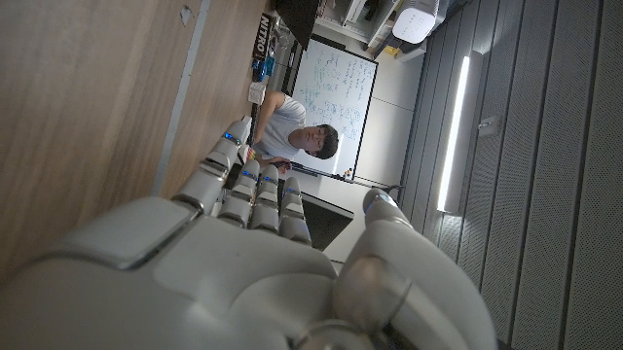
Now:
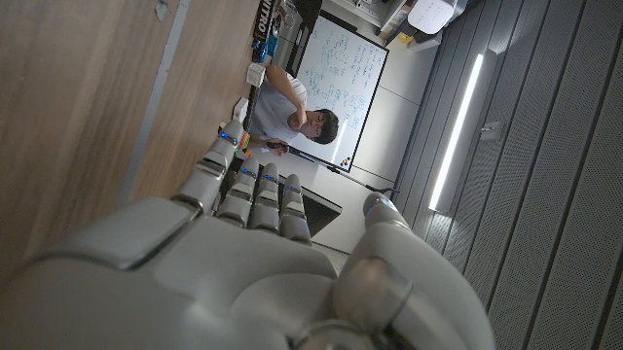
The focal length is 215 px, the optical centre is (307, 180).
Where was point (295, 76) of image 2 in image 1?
[291, 96]
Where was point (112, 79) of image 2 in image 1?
[147, 75]
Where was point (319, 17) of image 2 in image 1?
[310, 40]
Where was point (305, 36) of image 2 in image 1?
[296, 59]
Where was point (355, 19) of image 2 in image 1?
[343, 38]
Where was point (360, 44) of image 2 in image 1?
[350, 60]
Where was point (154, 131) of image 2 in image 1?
[178, 135]
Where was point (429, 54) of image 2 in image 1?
[417, 63]
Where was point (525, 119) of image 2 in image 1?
[520, 110]
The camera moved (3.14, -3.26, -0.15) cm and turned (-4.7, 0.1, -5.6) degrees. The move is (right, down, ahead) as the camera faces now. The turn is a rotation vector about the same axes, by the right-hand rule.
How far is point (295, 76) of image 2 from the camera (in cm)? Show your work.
Match in image 1: (291, 96)
Lens distortion: small, but non-square pixels can throw off triangulation
Depth by eye ≈ 199.8 cm
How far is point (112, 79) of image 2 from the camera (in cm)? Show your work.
Match in image 1: (147, 75)
Lens distortion: small, but non-square pixels can throw off triangulation
Depth by eye ≈ 17.1 cm
